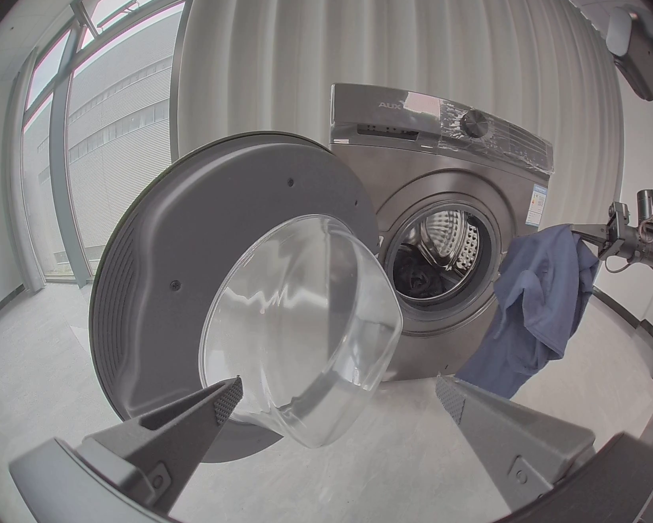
In the real scene, the spot at column 425, row 273 and the spot at column 350, row 203 are separated by 494 mm, point to point.
Measured from the camera, the farther of the spot at column 350, row 203 and the spot at column 348, row 123 is the spot at column 348, row 123.
The camera is separated from the spot at column 449, row 309 by 521 mm.
Looking through the camera, the spot at column 425, row 273 is about 651 mm away.
